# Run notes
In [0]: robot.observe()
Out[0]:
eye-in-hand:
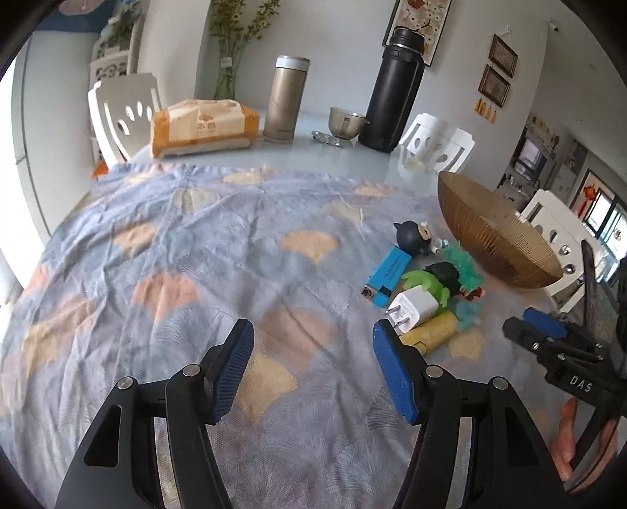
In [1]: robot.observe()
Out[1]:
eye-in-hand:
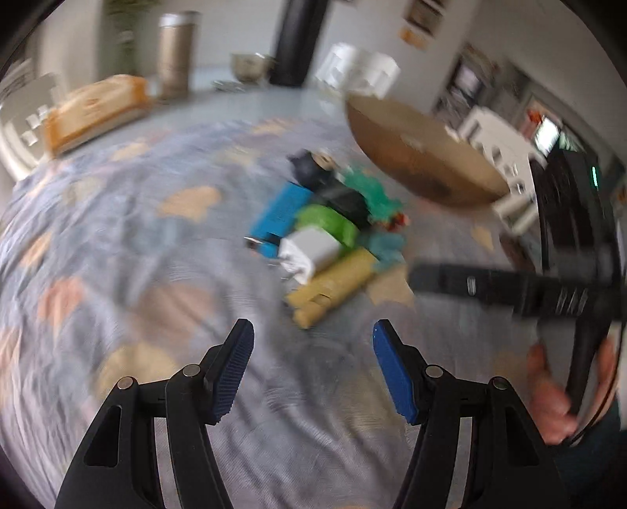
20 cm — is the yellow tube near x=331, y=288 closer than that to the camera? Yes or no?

Yes.

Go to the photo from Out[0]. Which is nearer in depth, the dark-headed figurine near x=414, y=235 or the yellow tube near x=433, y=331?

yellow tube

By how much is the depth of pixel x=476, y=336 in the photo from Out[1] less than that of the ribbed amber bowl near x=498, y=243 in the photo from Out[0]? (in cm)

4.2

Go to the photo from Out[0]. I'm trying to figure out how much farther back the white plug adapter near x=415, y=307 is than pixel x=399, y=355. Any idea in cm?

8.2

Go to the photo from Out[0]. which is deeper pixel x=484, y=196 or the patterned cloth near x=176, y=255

pixel x=484, y=196

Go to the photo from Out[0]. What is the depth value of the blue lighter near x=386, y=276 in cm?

20.7

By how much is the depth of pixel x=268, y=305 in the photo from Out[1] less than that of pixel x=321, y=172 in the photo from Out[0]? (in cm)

23.2

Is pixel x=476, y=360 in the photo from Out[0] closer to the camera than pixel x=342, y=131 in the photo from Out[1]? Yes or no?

Yes.

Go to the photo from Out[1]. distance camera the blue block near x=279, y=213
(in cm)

18.2

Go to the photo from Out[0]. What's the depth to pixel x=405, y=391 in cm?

7.0

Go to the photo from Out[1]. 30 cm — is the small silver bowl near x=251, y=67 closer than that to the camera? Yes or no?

No.

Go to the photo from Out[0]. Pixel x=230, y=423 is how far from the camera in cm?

10.5

